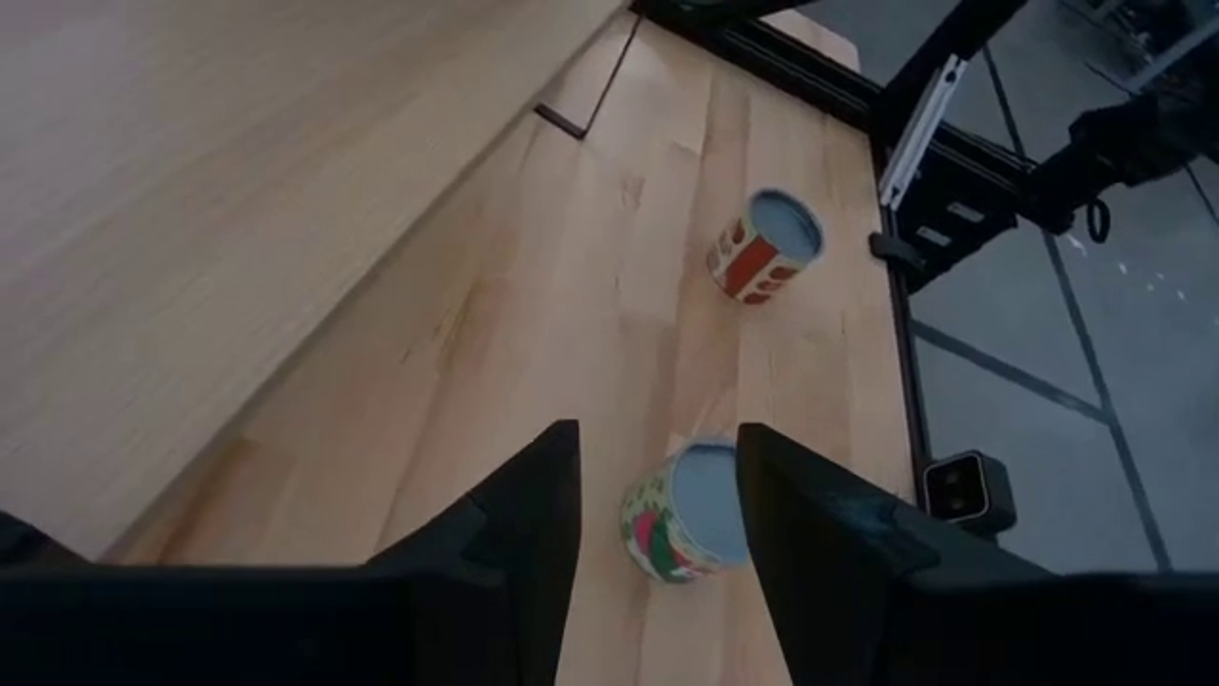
### Actual length of the can @ (x=768, y=246), please.
1) 84 millimeters
2) 142 millimeters
1)

### Please work out how wide the can @ (x=768, y=246) is.
1) 53 millimeters
2) 35 millimeters
1)

### What's the range from the camera to the can @ (x=768, y=246)?
1) 415 millimeters
2) 188 millimeters
3) 126 millimeters
4) 279 millimeters
1)

